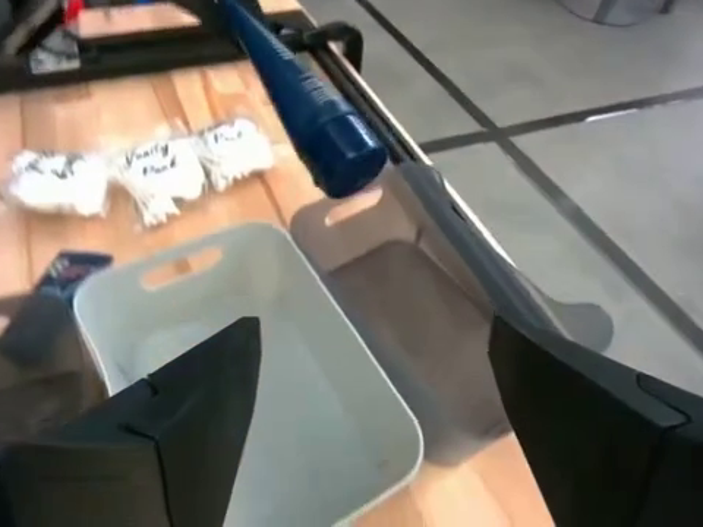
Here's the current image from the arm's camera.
- To set a block down between the dark blue tube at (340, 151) and the white packet at (57, 182) in the image, which side of the white packet at (57, 182) should it go on, left or right?
- Right
- Making a two-panel strip of the dark blue tube and the white packet at (57, 182) arranged as they are in the photo, which panel goes on the right, the dark blue tube or the white packet at (57, 182)?
- The dark blue tube
- First claim: the dark blue tube is nearer the camera than the white packet at (57, 182). Second claim: the white packet at (57, 182) is nearer the camera than the dark blue tube. Which is true, the second claim or the first claim?
- The first claim
- Is it true that the dark blue tube is closer to the camera than the white packet at (57, 182)?
- Yes
